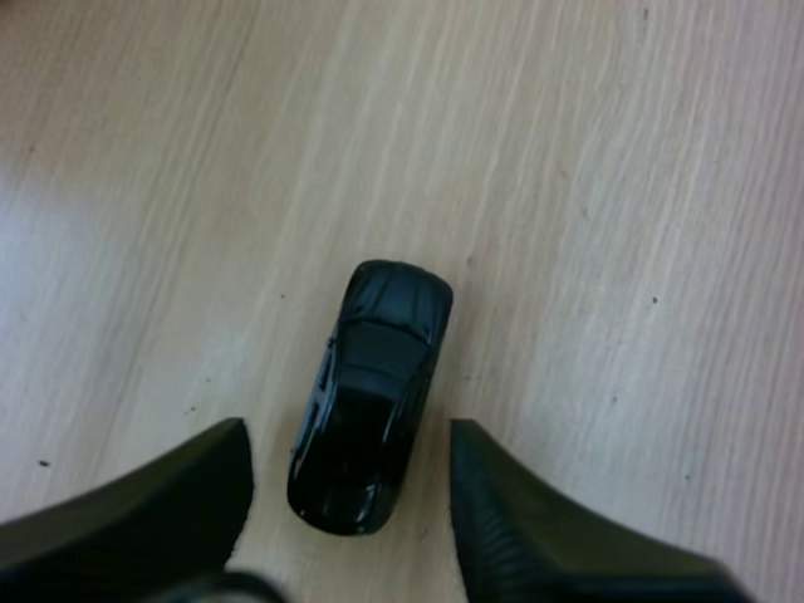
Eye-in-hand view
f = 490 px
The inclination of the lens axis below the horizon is 83 deg.
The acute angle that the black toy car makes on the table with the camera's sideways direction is 73 deg.
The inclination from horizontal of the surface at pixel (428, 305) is 18 deg.
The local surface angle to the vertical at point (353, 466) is 80 deg.
